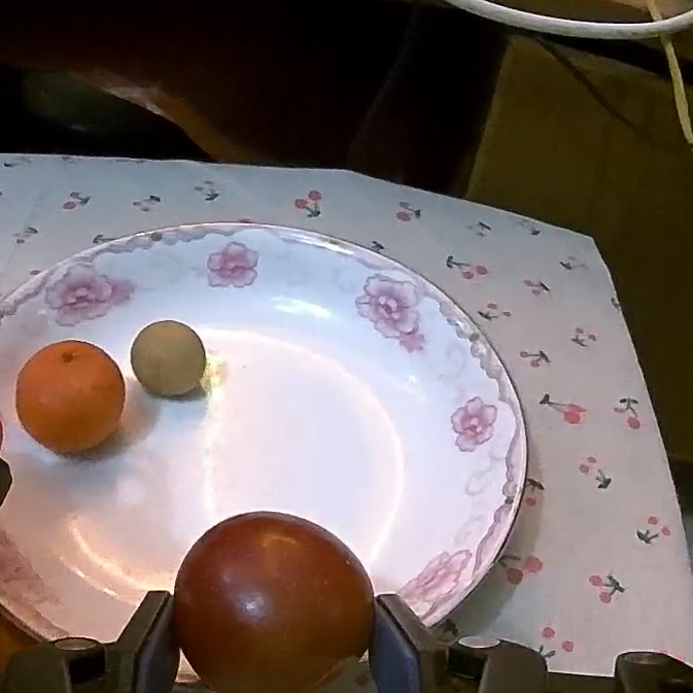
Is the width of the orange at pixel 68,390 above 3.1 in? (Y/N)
N
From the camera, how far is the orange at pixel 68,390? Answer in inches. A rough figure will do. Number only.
9
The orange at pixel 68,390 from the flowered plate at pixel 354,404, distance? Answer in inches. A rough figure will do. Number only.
4
